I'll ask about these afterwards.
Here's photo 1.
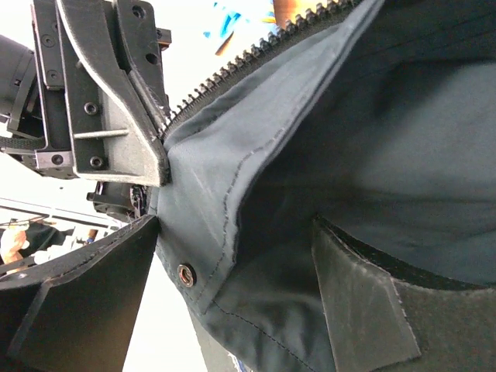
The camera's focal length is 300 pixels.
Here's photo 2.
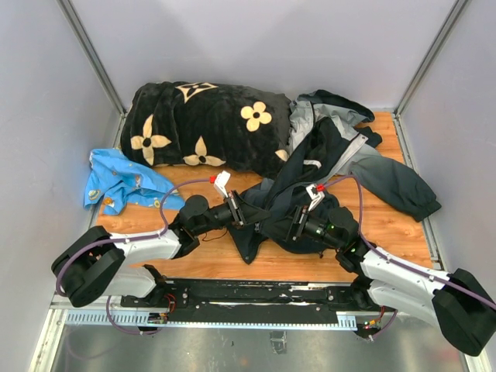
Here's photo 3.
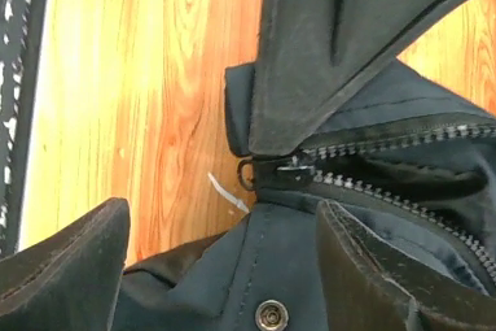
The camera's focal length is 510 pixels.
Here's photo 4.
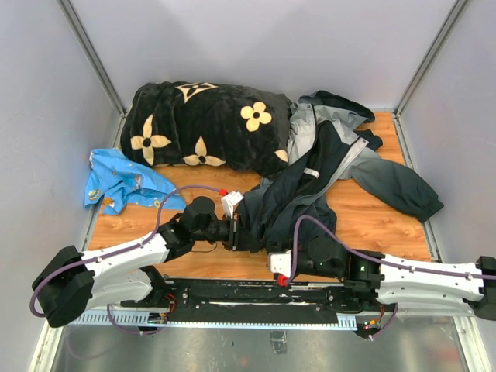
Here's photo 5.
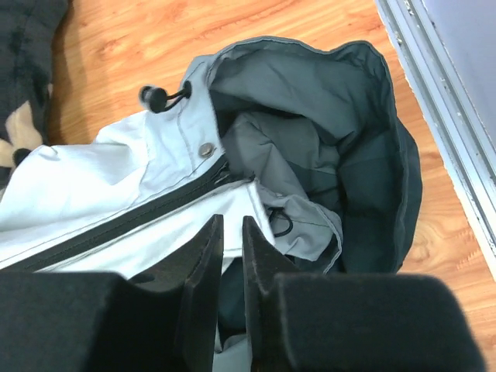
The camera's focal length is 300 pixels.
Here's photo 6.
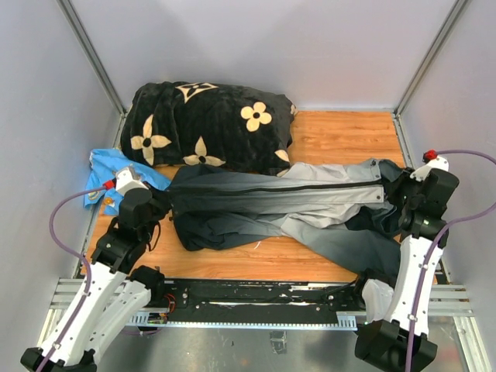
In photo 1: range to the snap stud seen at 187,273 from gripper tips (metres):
0.032
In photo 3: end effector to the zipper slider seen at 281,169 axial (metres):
0.018
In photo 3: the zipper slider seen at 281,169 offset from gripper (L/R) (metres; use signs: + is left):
-0.019
